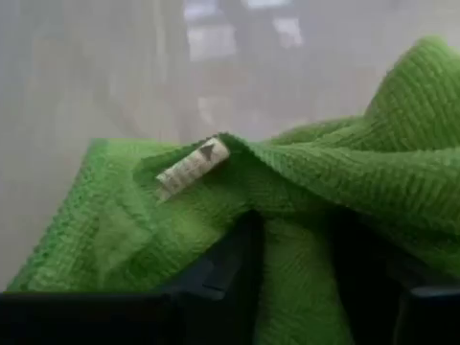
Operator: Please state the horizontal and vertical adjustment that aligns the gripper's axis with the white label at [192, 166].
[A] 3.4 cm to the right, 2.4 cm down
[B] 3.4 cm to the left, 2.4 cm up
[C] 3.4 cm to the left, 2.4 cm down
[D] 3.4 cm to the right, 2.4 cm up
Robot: [B] 3.4 cm to the left, 2.4 cm up
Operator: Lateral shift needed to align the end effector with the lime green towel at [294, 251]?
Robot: 0.3 cm to the left
